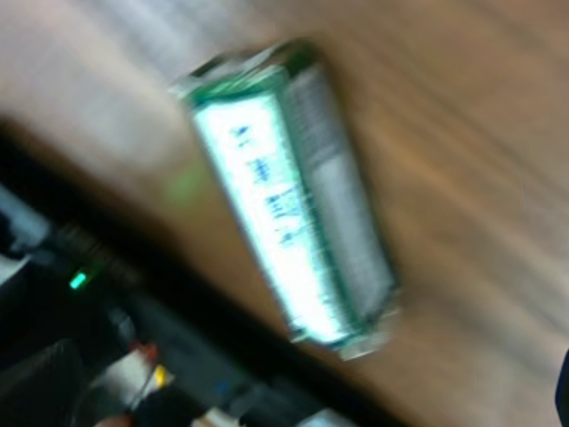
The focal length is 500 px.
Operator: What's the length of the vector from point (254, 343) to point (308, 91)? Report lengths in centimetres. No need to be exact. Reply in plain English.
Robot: I'd say 15 cm.
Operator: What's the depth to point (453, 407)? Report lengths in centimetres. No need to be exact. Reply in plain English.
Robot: It's about 22 cm away.
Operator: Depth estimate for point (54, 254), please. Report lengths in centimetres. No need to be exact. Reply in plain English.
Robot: I'd estimate 24 cm.
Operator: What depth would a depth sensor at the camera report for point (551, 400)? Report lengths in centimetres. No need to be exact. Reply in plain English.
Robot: Estimated at 18 cm.
